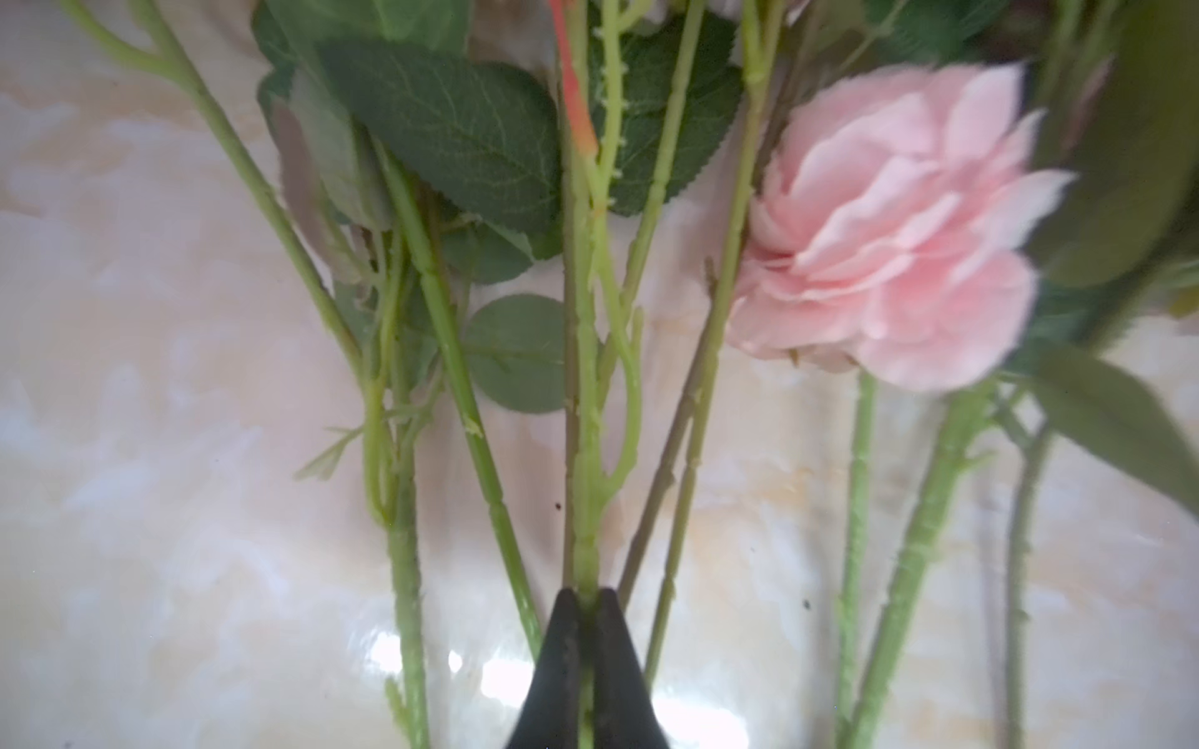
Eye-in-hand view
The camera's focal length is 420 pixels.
Input: Camera distance of the pink rose located at [897, 209], in cm?
Output: 7.8
Input: Give me the width of the pink rose located at [897, 209], please. Answer in cm.
Output: 5.3
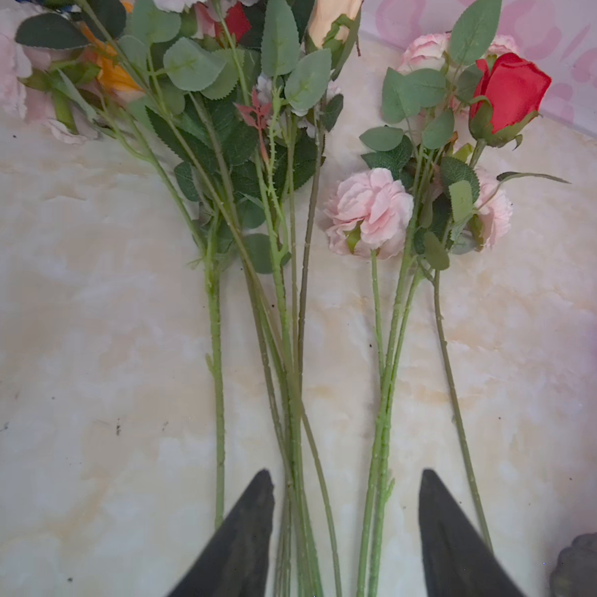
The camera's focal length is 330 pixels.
Input: Camera distance of the stem located at [444, 345], in cm?
Output: 27.0
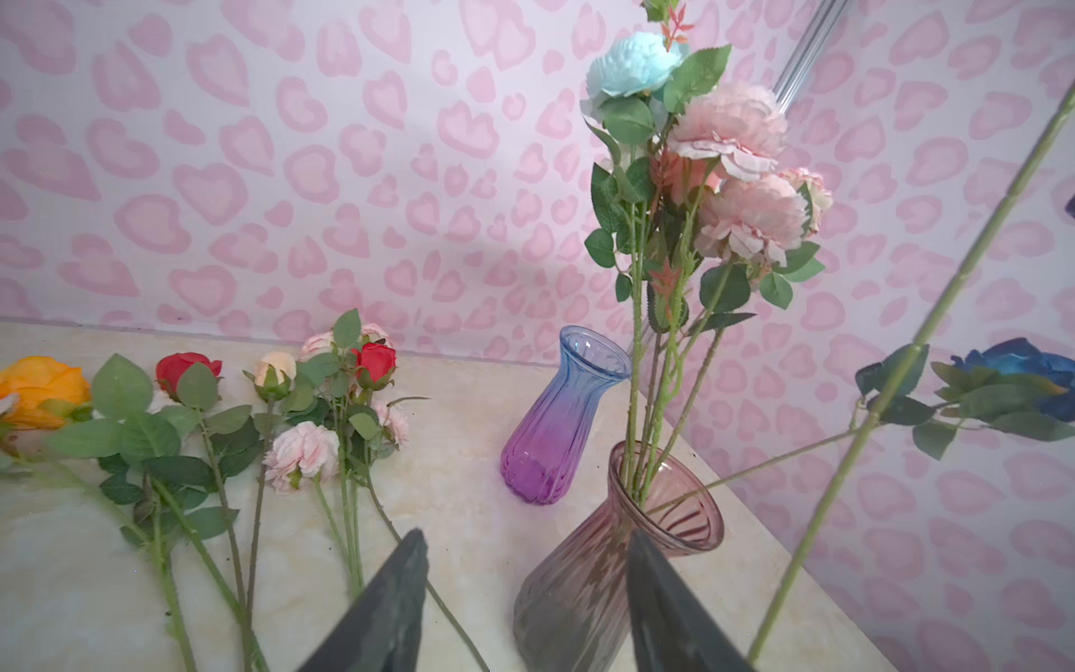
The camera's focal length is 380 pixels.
Input: Camera distance of the pink rose located at [304, 451], in cm?
Output: 39.0
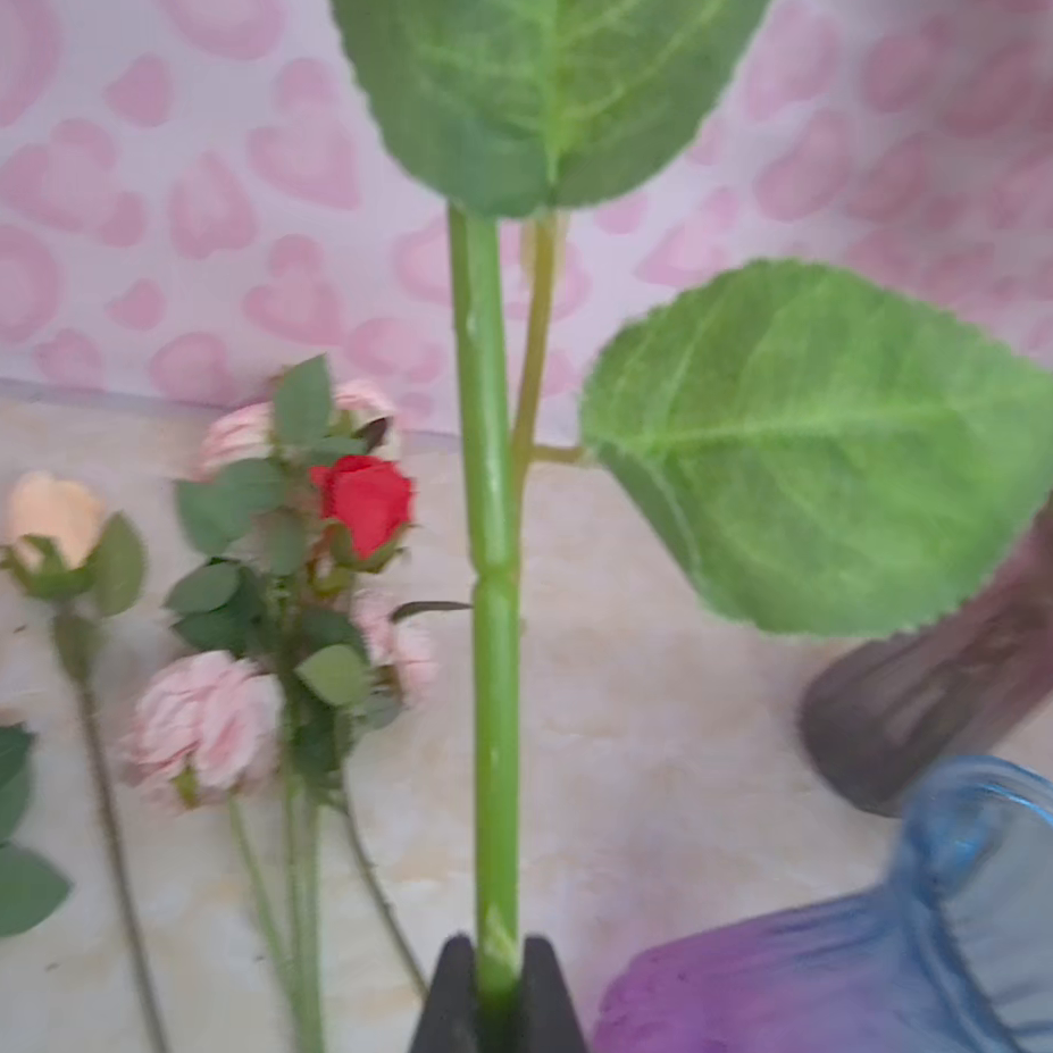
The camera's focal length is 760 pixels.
Input: Camera distance of the vase located at [925, 695], in cm?
Output: 45.4
